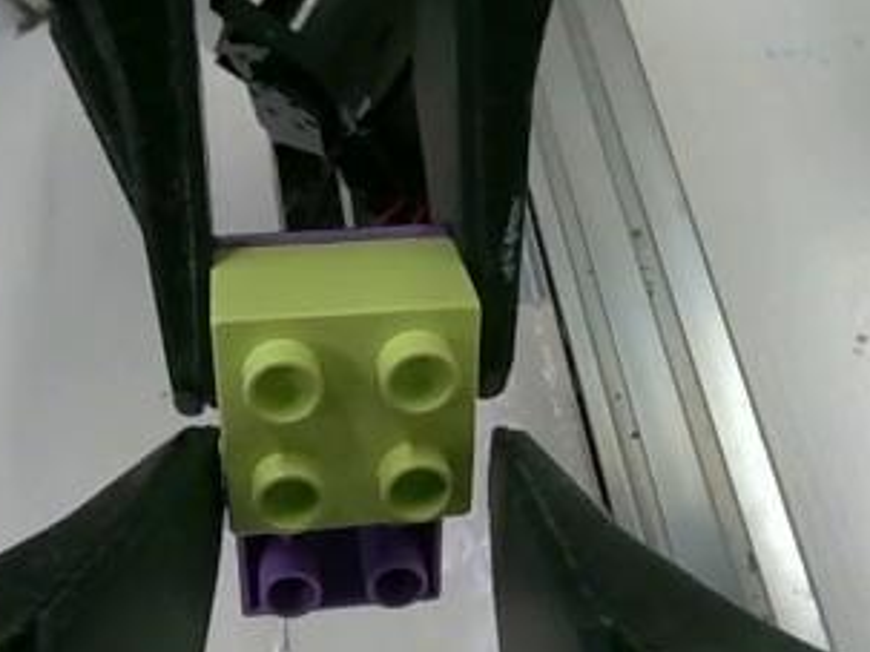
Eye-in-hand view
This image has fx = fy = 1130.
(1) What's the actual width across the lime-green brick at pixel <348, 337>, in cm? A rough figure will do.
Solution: around 3 cm
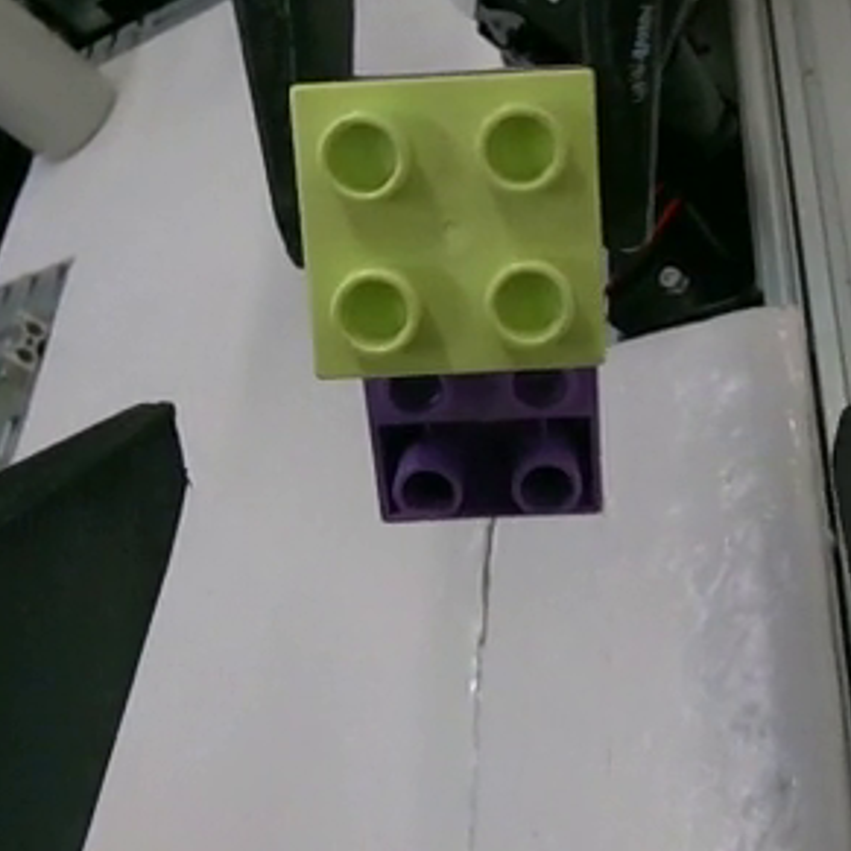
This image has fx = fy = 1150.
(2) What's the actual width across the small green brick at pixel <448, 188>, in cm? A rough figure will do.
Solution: around 3 cm
